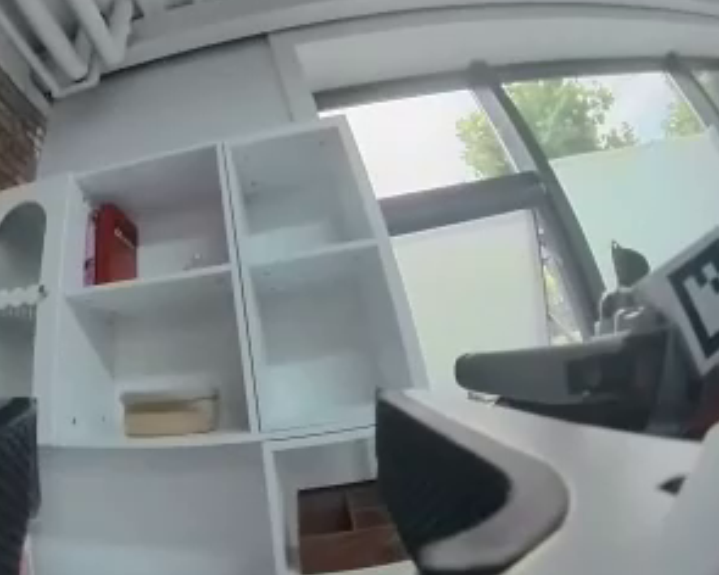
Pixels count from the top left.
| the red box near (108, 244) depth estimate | 74 centimeters |
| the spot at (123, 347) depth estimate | 83 centimeters |
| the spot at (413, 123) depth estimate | 171 centimeters |
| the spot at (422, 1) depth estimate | 142 centimeters |
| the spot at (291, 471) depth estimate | 91 centimeters |
